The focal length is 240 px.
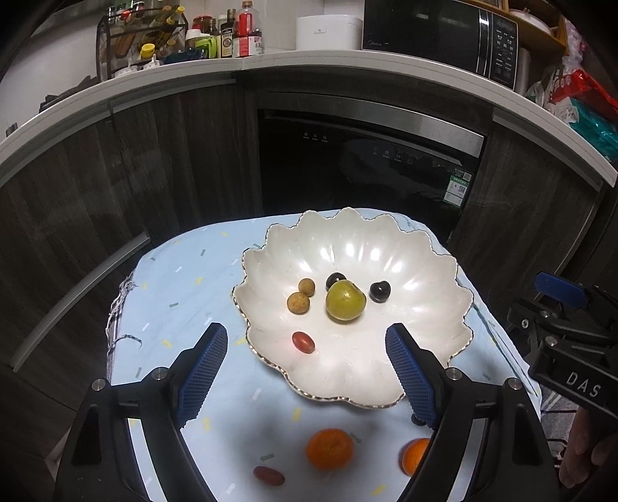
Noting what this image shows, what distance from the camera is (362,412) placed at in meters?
0.21

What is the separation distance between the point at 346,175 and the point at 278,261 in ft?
1.17

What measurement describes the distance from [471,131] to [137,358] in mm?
665

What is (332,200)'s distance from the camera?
0.64m

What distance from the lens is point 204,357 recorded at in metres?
0.08

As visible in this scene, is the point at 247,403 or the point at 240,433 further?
the point at 247,403

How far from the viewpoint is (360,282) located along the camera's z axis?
33.7 cm

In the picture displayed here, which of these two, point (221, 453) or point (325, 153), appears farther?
point (325, 153)

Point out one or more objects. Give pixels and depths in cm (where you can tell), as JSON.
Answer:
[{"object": "white scalloped bowl", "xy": [425, 270], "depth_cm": 31.0}, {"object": "cloth-covered table", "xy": [174, 293], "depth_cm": 31.2}, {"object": "built-in dishwasher", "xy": [367, 162], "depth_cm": 51.1}, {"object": "green fruit", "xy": [345, 300], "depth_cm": 26.4}, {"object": "red cherry tomato", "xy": [303, 342], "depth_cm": 25.2}, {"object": "microwave", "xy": [443, 34]}]

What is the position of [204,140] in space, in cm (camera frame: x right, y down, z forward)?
(-27.0, -32.8, 53.2)

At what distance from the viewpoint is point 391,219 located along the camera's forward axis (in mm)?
343

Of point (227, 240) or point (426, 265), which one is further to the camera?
point (227, 240)

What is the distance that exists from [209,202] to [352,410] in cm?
64.8

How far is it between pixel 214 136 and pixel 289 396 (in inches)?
25.03

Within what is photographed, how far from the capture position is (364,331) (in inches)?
10.91

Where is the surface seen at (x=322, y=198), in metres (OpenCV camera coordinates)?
(0.047, -0.182, 0.654)

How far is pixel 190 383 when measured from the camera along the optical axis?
0.07 m

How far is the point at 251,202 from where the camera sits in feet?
2.67
